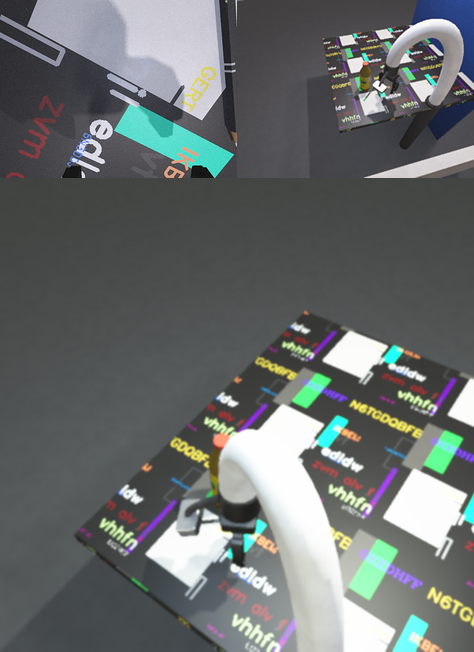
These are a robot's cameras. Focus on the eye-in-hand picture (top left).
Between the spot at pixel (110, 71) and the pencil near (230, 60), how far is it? Approximately 8.1 centimeters
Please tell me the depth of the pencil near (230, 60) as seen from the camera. Approximately 12.2 centimeters
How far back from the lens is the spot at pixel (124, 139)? Approximately 14.7 centimeters
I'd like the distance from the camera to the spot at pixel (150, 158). Approximately 15.2 centimeters
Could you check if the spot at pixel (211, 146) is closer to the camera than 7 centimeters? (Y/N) N
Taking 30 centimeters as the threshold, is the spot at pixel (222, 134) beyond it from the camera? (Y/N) N
